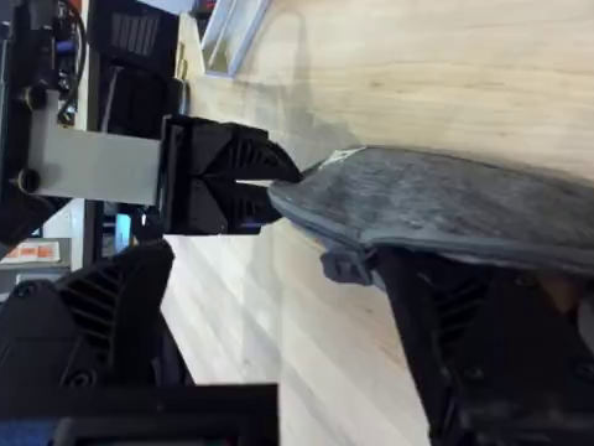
Depth comparison of point (548,103) and point (105,193): the farther is point (105,193).
The estimated depth of point (355,416) from the camera is 375 millimeters.
Measured from the camera, the closer of point (240,300) and point (426,164) is point (426,164).
